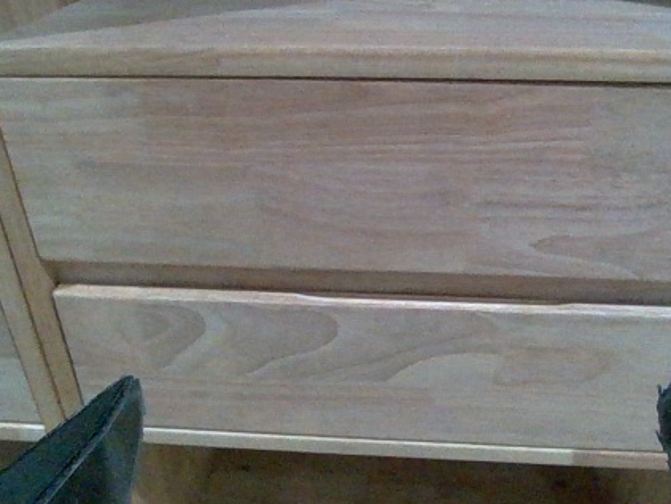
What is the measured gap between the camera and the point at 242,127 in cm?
38.4

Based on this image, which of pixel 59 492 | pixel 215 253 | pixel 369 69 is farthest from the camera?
pixel 215 253

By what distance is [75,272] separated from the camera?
467 millimetres

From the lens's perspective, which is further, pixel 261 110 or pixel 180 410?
pixel 180 410

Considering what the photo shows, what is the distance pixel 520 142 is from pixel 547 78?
0.130ft

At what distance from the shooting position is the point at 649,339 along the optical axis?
1.450 ft

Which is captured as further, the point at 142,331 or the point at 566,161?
the point at 142,331

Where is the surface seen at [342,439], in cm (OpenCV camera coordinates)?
(0.6, 15.6, 52.5)

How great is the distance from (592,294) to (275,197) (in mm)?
228

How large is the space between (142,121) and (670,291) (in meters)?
0.37

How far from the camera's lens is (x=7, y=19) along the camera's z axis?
0.41m

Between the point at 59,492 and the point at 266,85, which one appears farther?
the point at 266,85

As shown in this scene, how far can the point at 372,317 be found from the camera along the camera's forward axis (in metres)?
0.45

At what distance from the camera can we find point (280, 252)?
0.43 m

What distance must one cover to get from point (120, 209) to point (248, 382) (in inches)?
6.66

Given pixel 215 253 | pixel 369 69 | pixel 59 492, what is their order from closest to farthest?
1. pixel 59 492
2. pixel 369 69
3. pixel 215 253

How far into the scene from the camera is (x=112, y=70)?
1.226 feet

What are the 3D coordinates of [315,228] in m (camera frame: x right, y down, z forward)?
(-0.013, -0.016, 0.418)

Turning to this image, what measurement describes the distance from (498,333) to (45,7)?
39.9 centimetres

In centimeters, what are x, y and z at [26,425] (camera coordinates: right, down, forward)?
(-27.0, 15.2, 55.2)

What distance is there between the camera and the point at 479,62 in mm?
350

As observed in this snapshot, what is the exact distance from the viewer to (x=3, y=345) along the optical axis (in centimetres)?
50.1

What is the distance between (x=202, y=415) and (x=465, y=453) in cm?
21.9
